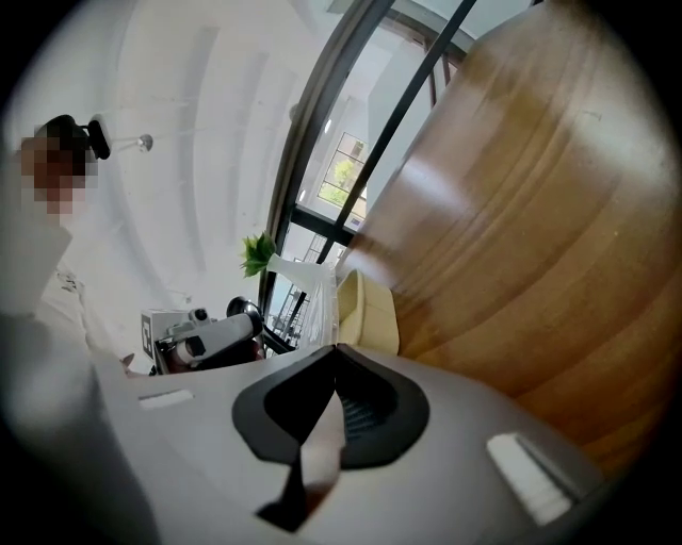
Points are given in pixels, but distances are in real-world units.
The spot at [191, 293] from the spot at [256, 209], distance? Round it. Spell it out. Three hundred seventy-three centimetres
I want to know how far the spot at [212, 151] is from the camera. Round it. Spell it out. Two hundred sixty-five centimetres
What's the camera's distance to the spot at [191, 293]? Round it. Spell it out. Three hundred eighty-five centimetres
How far does the spot at [201, 165] sit from the spot at [344, 227]? Round it. Spell it out. Four hundred twenty-one centimetres
What distance separates the spot at [195, 260] from the camera? Round it. Spell it out. Three hundred seventy-five centimetres
How far is the spot at [256, 209] from me, looking through this camera? Round it. Spell it out. Five hundred sixty-two centimetres
From the camera, how far is the spot at [201, 165]? Round it. Spell it out. Two hundred fifty-nine centimetres
